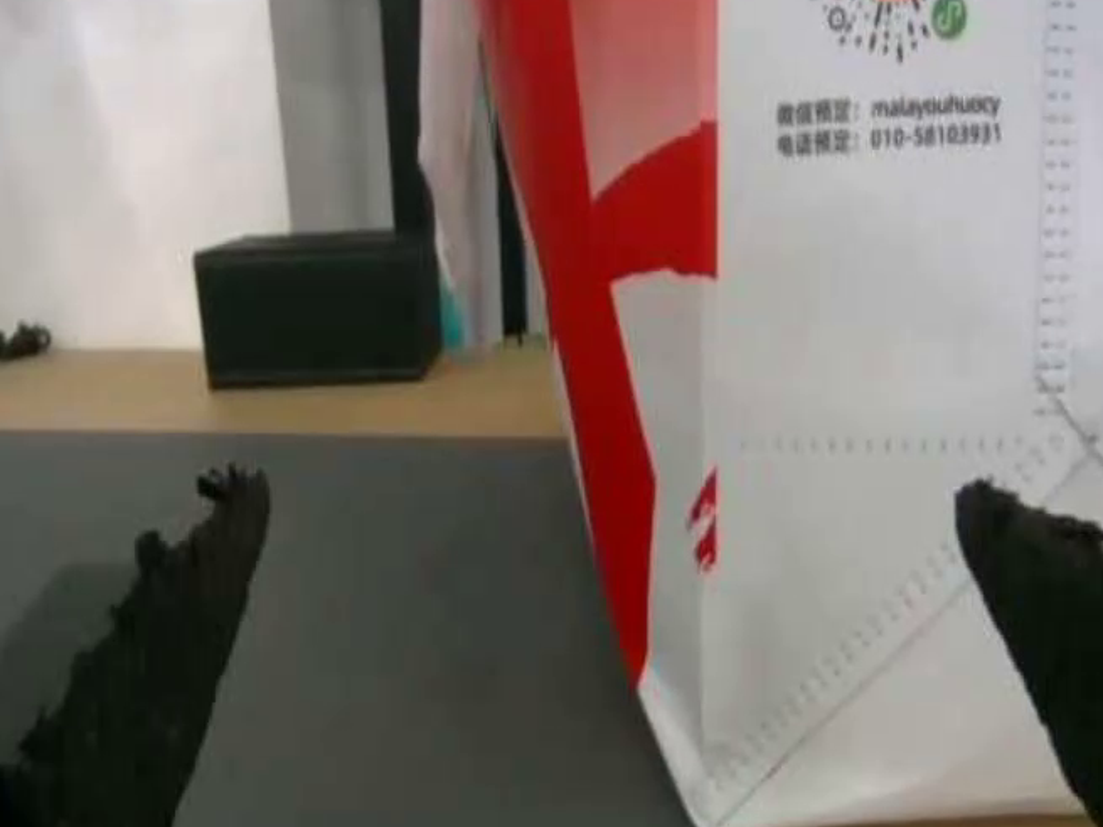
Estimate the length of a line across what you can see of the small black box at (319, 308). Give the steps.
Actual span ≈ 21.1 cm
Endpoints: (201, 314), (438, 303)
Apparent span = √((438 - 201)² + (314 - 303)²) = 237 px
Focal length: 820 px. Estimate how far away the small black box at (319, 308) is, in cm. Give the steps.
Distance = focal length · actual span / apparent span = 820 · 21.1 / 237 = 73.0 cm
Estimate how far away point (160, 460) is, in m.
0.59
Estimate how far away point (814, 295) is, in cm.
22.1
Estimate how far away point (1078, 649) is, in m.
0.10
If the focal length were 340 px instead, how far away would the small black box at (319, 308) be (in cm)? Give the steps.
Distance = focal length · actual span / apparent span = 340 · 21.1 / 237 = 30.3 cm
